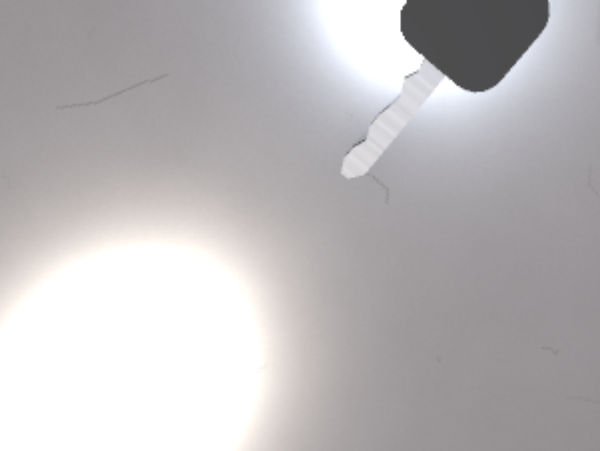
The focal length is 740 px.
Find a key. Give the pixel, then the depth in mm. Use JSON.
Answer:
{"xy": [457, 34], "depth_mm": 147}

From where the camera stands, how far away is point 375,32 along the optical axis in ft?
0.503

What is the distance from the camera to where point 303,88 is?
0.160 meters

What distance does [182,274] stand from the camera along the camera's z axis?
0.179m

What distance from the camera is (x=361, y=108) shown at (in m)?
0.159

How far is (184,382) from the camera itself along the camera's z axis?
18.8cm

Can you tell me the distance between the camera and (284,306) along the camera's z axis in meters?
0.177

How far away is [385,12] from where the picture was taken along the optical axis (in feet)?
0.498
